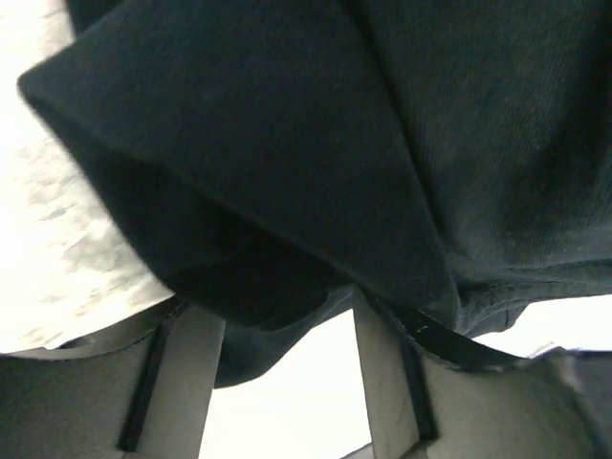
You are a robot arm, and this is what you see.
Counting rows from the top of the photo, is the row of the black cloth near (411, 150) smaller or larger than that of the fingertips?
smaller
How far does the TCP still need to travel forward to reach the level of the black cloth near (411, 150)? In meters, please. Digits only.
0.010
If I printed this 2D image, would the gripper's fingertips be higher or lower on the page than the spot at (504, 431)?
higher
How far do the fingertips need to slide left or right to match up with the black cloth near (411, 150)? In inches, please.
1.5 right
